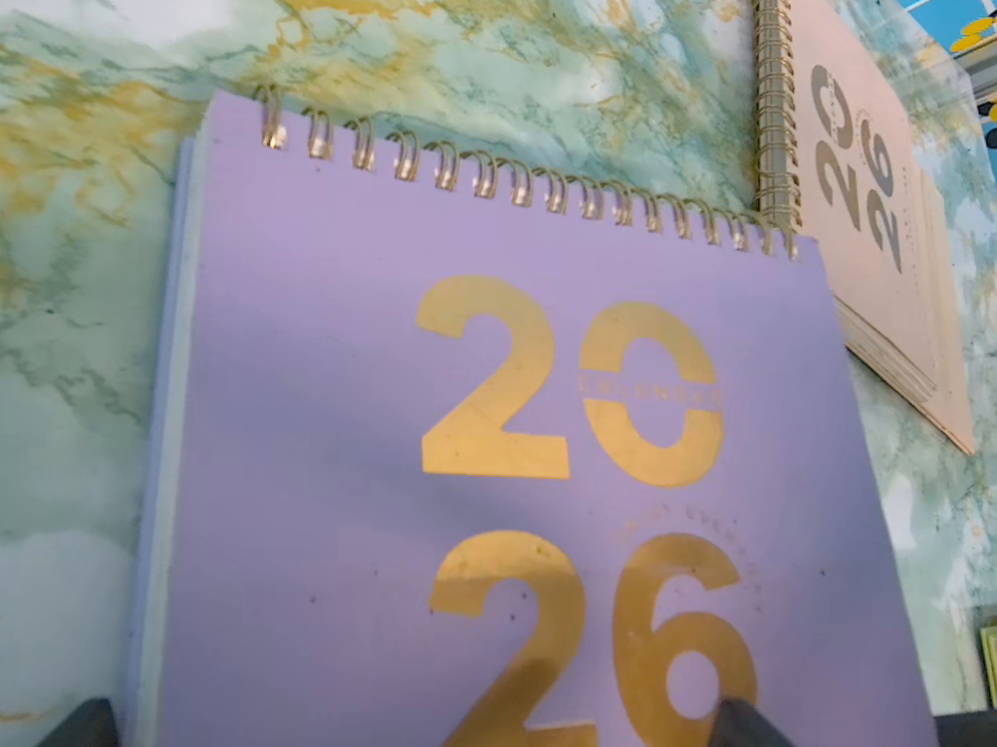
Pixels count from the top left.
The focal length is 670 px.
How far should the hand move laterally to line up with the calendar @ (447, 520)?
right 0.8 cm

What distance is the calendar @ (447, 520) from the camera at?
11.7 cm

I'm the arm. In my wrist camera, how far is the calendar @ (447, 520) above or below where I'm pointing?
up 1.2 cm

